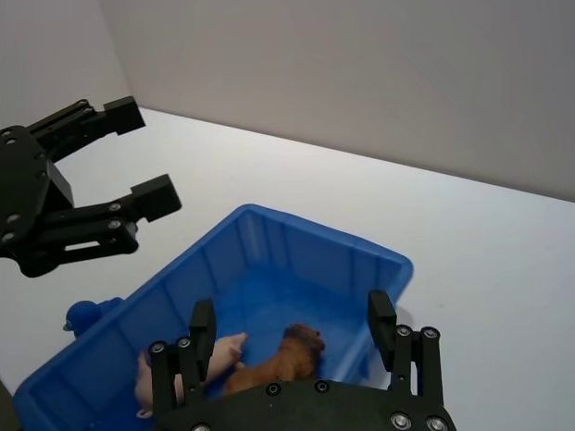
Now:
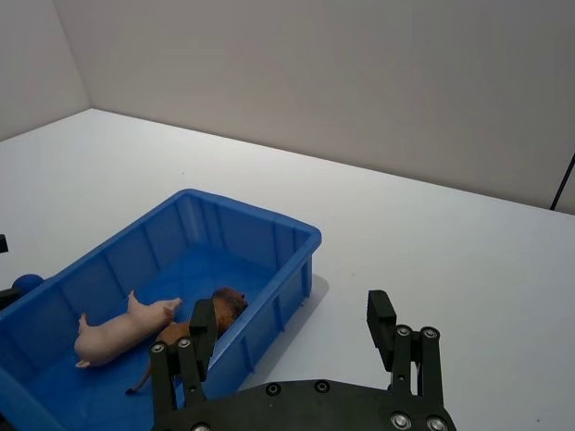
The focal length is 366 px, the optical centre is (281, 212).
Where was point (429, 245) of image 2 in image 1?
[532, 271]
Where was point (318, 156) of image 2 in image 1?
[383, 159]
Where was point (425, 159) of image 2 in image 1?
[516, 164]
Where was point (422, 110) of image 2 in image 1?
[518, 107]
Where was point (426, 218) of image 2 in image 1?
[523, 236]
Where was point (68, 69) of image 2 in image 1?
[115, 68]
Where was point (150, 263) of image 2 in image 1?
[210, 288]
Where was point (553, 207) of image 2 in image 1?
out of view
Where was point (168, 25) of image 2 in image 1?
[217, 18]
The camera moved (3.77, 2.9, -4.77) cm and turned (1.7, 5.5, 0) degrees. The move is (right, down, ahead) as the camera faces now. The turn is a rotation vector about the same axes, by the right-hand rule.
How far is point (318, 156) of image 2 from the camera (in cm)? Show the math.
Same point in image 1: (383, 159)
Lens distortion: small
Without the rotation = (383, 159) rotated by (-1.7, -5.5, 0) degrees = (346, 171)
Disparity in x = 346 - 318 = 28 px
Pixels from centre = 346 - 281 = 65 px
Depth = (focal length · move right - pixels from centre · move ahead) / disparity = (366 · 3.77 - 65 · (-4.77)) / 28 = (1379.82 - (-310.05)) / 28 = 1689.87 / 28 = 60.4 cm
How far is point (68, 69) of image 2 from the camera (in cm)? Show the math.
Same point in image 1: (115, 68)
Lens distortion: small
Without the rotation = (115, 68) rotated by (-1.7, -5.5, 0) degrees = (73, 74)
Disparity in x = 73 - 68 = 5 px, too small to triangulate
Depth ≈ 81.0 cm
